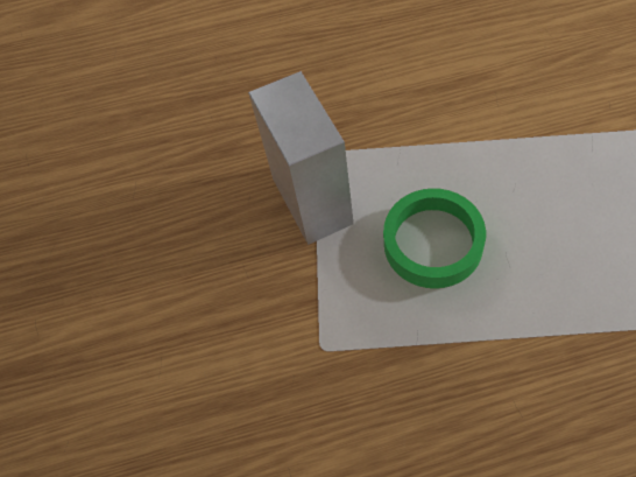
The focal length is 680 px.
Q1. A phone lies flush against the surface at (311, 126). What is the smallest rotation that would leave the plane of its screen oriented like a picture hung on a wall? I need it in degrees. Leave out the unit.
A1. 90

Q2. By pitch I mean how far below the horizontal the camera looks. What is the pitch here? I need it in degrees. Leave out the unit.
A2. 60

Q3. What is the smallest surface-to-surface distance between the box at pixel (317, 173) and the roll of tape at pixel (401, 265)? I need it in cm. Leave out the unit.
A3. 3.3

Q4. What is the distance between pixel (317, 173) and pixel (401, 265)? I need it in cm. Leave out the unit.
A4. 12.0

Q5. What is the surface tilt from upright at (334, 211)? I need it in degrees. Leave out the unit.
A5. 0

